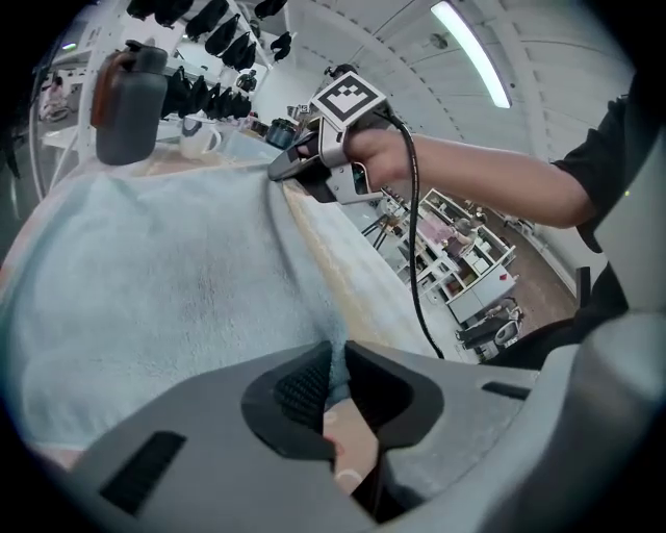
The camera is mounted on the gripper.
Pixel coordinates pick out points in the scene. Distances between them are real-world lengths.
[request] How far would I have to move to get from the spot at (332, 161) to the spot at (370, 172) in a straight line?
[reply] About 4.9cm, straight-line.
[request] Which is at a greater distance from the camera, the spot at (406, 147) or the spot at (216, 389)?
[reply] The spot at (406, 147) is the farther one.
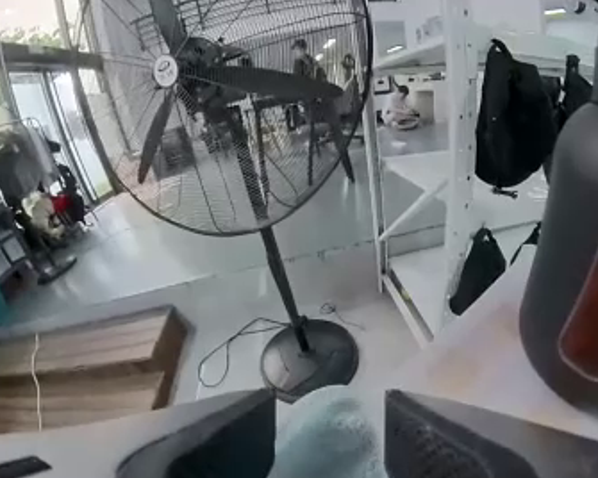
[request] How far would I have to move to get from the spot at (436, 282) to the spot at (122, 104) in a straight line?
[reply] About 123.1cm, straight-line.
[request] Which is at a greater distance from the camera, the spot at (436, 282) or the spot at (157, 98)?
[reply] The spot at (436, 282) is the farther one.
